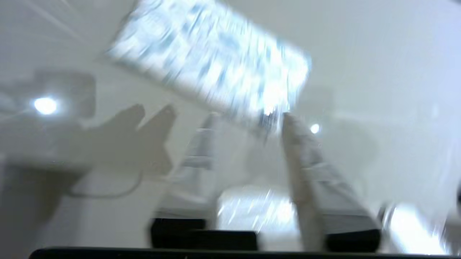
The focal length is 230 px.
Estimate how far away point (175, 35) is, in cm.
34.9
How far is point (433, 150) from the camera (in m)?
0.519
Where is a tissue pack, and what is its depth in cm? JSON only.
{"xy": [213, 61], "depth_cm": 36.7}
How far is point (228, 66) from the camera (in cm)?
37.1
